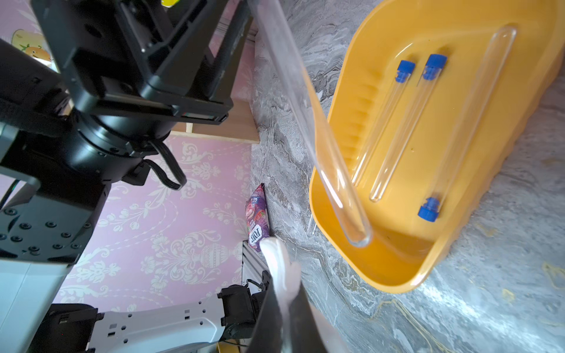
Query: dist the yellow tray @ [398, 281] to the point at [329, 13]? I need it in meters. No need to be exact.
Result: 0.41
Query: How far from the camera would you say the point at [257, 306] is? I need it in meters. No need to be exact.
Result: 0.44
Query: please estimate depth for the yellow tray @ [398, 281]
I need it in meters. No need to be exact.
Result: 0.18
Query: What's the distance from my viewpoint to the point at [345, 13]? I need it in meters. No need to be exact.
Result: 0.33
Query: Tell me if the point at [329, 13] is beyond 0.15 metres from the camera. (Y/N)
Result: Y
